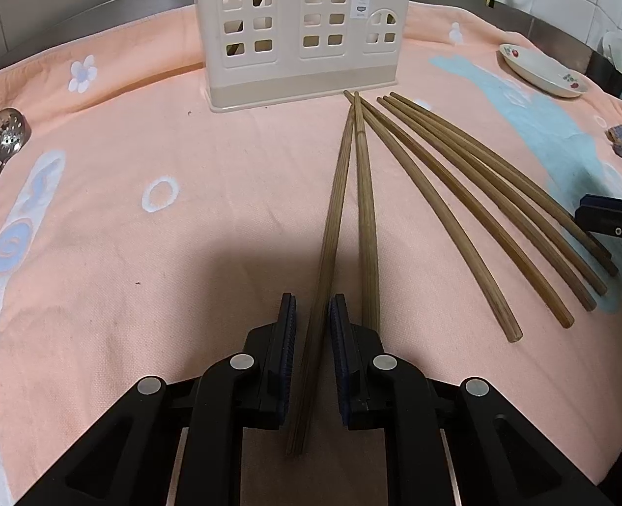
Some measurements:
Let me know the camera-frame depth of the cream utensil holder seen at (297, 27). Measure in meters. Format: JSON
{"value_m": 0.186}
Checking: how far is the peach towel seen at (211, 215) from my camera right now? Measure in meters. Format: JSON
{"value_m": 0.159}
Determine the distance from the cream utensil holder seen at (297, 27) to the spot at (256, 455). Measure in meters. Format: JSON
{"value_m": 0.265}
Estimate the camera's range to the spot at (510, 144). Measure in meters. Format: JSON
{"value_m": 0.219}
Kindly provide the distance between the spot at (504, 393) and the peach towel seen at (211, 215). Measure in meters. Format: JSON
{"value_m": 0.172}
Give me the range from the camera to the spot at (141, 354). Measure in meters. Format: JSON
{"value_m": 0.112}
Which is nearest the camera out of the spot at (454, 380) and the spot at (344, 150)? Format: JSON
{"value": "spot at (454, 380)"}
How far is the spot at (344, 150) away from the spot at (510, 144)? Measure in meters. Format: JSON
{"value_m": 0.163}
